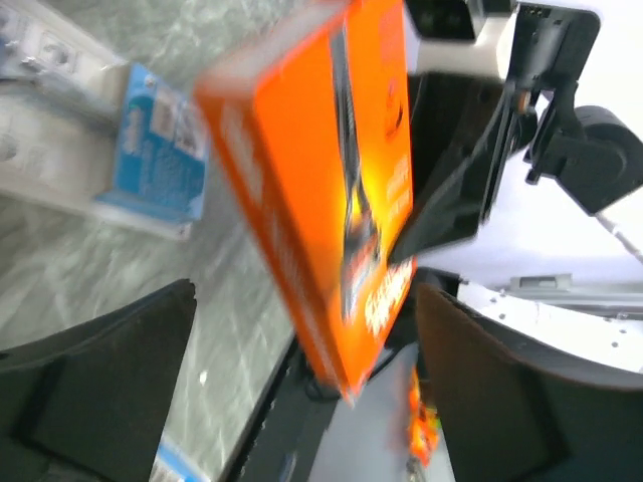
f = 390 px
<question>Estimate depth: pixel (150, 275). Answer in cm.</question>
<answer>26.0</answer>
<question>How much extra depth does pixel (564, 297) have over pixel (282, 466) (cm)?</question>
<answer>34.6</answer>
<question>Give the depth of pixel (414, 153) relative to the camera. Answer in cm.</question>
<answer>26.3</answer>
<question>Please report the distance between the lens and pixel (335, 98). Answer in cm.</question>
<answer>13.2</answer>
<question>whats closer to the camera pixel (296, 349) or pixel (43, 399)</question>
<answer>pixel (43, 399)</answer>
